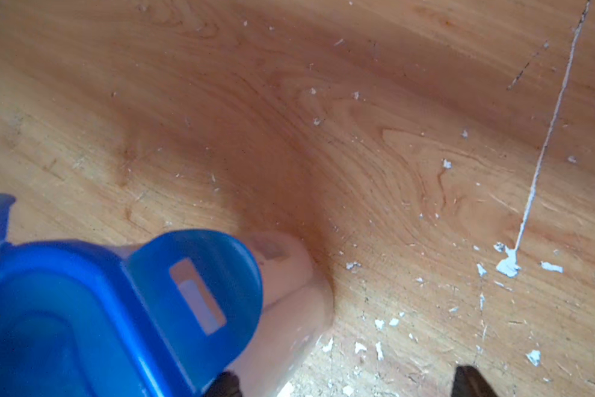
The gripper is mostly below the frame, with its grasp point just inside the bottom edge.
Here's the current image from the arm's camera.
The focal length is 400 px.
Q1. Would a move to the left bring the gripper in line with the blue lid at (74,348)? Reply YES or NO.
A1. YES.

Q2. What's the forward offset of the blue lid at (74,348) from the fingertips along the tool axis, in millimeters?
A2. 11 millimeters.

